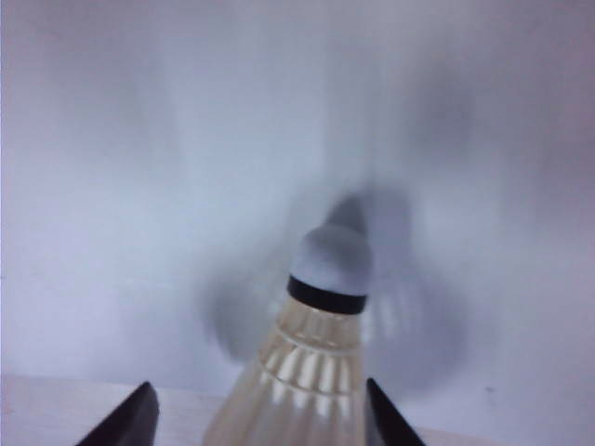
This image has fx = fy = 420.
**how do i move the hand so it points straight at the shuttlecock, left/right and up/down
(Unit: centimeters)**
right 0.8 cm / down 2.1 cm

**The shuttlecock is how far from the camera? (Unit: centimeters)**
11.8 cm

